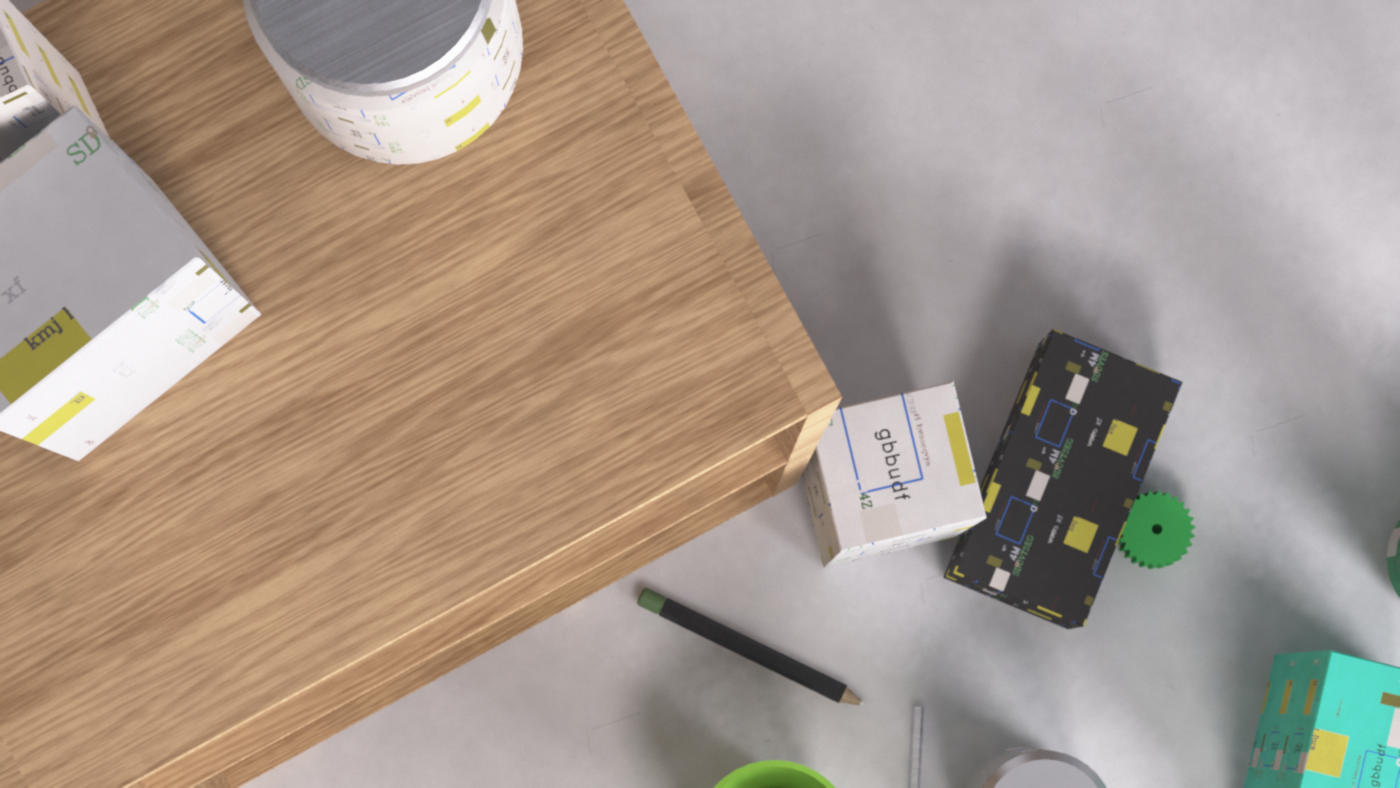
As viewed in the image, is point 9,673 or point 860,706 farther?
point 860,706

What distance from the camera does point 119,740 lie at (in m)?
1.301

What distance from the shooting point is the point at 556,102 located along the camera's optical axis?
132.0 cm

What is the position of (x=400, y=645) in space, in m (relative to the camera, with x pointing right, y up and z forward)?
(-0.127, -0.107, 1.565)

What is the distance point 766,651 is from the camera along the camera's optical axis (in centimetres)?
183.1

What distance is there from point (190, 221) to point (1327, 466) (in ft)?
2.414

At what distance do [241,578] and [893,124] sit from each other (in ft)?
2.123

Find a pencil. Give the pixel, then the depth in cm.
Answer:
(747, 647), 183.1 cm

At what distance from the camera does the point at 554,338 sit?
131.3 centimetres

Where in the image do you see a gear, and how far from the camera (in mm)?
[1166, 526], 1824 mm

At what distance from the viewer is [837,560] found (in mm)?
1766

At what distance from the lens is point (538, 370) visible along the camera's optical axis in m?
1.312

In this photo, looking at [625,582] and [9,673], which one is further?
[625,582]

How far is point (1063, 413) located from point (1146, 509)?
8.4 cm

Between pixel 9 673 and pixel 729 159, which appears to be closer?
pixel 9 673

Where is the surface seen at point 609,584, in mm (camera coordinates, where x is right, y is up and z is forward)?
(-45, -95, 1835)

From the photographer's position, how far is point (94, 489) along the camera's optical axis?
130.8 cm

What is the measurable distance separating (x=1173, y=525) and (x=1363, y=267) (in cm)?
16.7

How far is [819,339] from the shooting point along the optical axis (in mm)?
1853
